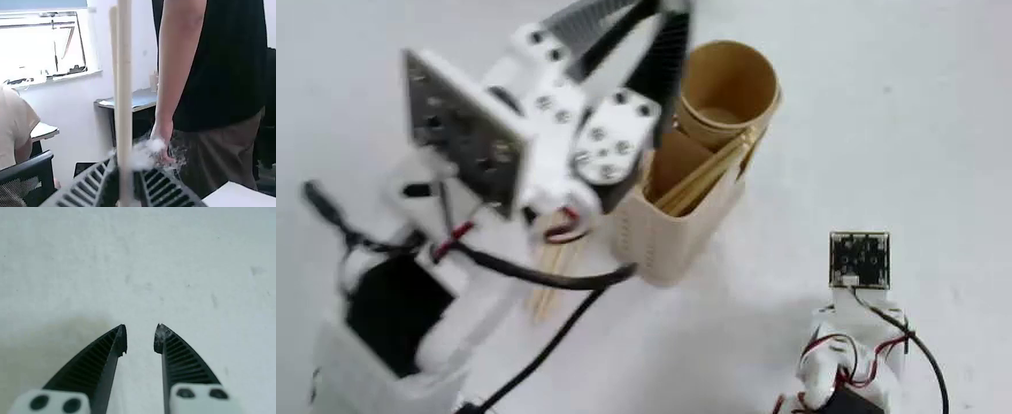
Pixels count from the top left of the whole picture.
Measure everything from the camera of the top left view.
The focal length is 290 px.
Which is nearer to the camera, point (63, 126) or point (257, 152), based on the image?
point (257, 152)

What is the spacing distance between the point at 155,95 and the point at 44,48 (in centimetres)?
95.8

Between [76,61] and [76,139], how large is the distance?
0.66 metres

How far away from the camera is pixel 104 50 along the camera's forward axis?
2.48 metres

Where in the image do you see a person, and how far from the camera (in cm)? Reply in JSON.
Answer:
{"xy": [208, 67], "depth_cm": 78.8}

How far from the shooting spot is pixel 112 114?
254.4cm

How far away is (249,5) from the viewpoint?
74.5cm

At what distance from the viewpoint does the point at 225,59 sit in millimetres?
779

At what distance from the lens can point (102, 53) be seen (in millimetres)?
2468

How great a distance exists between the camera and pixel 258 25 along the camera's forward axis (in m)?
0.78

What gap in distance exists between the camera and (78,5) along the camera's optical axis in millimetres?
2310

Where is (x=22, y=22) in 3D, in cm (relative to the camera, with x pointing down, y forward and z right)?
(-60.0, 214.0, -86.1)

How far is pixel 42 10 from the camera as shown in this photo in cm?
213.8

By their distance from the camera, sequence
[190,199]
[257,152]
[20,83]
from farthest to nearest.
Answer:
[20,83], [257,152], [190,199]

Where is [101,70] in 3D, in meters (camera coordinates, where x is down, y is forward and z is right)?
(-0.279, 2.446, -0.314)

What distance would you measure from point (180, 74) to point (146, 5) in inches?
88.98

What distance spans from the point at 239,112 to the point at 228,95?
2.66 inches

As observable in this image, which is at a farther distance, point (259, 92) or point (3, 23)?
point (3, 23)
